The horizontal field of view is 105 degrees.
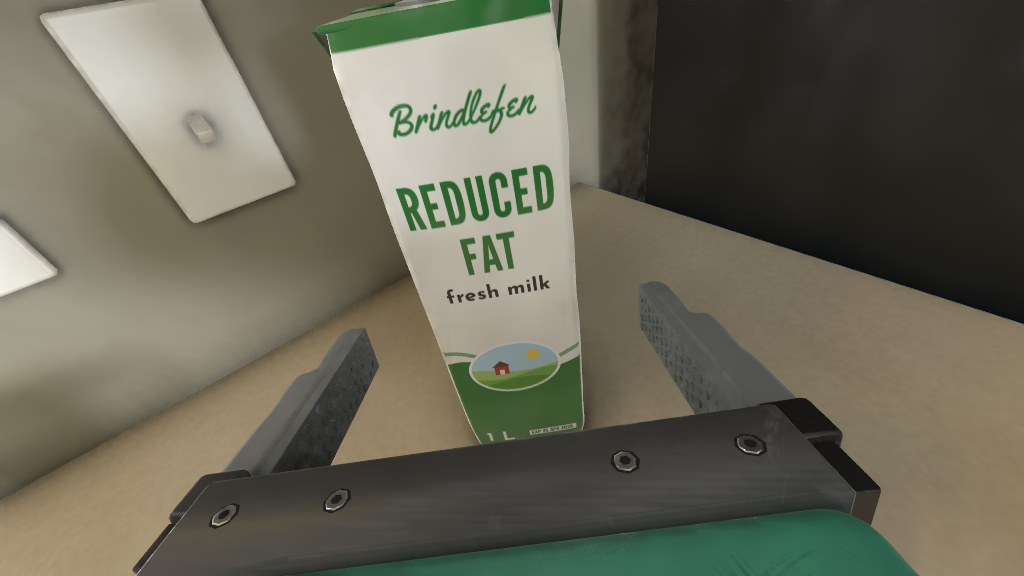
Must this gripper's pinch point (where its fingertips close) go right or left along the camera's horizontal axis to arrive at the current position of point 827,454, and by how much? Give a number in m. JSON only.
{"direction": "right", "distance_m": 0.064}

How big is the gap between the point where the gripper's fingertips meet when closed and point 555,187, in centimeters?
6.0

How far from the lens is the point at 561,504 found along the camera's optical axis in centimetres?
6.2

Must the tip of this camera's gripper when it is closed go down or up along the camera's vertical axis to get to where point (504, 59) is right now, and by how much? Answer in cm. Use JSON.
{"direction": "up", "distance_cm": 8.2}

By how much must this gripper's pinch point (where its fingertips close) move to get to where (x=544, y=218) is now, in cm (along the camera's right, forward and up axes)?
(1.6, -1.8, 4.2)

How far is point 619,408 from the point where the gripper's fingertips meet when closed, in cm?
13.0

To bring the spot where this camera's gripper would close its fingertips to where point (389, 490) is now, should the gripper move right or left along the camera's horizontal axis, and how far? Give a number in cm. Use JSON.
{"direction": "left", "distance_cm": 1.8}

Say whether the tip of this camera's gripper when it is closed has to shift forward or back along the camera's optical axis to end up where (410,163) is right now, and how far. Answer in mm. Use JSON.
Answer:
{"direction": "back", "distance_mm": 33}

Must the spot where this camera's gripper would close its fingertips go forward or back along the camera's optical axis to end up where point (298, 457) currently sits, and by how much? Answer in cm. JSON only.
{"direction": "back", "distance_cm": 5.6}

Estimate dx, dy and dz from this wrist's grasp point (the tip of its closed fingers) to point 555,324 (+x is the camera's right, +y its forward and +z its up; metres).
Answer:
(0.023, 0.017, -0.001)

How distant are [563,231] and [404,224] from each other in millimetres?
59

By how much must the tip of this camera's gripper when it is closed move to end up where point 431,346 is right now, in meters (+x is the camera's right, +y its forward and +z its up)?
(-0.061, 0.157, -0.031)

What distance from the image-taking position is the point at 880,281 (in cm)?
30.3

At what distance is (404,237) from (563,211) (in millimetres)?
60

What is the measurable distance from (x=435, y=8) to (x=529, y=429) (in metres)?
0.205

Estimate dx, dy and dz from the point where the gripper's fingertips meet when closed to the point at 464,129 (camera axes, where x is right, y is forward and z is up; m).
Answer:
(-0.011, -0.039, 0.066)

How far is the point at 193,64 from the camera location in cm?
23.7

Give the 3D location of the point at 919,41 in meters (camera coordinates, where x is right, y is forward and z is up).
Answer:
(0.254, 0.248, 0.154)

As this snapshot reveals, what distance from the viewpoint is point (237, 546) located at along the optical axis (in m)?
0.065

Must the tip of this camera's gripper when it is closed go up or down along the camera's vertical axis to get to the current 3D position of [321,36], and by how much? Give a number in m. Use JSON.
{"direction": "up", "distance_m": 0.087}
